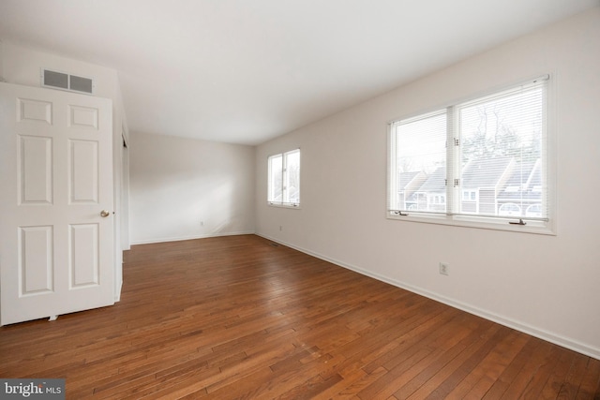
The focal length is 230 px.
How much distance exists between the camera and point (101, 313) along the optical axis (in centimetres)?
237

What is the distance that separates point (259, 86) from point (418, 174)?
2384mm

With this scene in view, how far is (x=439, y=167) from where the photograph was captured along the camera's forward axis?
275 cm

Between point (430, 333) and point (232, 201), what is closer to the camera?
point (430, 333)

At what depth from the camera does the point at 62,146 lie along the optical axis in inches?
89.9

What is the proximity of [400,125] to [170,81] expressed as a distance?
3.08 m

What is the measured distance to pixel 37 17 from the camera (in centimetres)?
190

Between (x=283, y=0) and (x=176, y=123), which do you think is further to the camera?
(x=176, y=123)

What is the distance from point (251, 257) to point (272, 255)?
1.33ft

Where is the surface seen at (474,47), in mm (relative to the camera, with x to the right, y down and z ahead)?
(1691, -1478, 2262)

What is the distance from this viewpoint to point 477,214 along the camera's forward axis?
94.8 inches

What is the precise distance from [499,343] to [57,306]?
4018mm

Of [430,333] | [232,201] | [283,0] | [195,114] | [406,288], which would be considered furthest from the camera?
[232,201]

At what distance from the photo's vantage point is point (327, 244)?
430cm

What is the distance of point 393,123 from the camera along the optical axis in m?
3.21

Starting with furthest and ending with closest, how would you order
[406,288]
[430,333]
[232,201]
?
1. [232,201]
2. [406,288]
3. [430,333]

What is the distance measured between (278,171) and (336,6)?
4480 mm

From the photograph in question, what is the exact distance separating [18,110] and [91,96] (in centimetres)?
57

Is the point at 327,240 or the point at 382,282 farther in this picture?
the point at 327,240

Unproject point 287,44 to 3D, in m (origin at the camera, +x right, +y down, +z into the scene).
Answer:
(-0.12, -1.50, 2.25)

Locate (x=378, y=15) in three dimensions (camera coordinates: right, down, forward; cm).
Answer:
(63, -149, 188)

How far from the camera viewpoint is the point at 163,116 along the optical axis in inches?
172

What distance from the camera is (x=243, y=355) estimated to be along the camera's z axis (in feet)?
5.75
